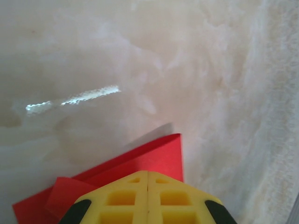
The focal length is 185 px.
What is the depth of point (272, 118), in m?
0.274
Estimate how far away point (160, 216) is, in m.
0.055
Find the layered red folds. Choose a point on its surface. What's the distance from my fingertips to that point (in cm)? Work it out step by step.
Where the fingertips would meet: pixel (147, 180), depth: about 9.4 cm
Layered red folds: pixel (154, 156), depth: about 10.7 cm
Forward = object depth - fingertip depth = 10.7 - 9.4 = 1.3 cm
Right of the fingertips: about 0.4 cm
Down from the fingertips: about -0.9 cm
Straight-line distance = sqrt(forward^2 + right^2 + down^2) = sqrt(1.3^2 + 0.4^2 + (-0.9)^2) = 1.6 cm
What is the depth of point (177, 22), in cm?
11.9
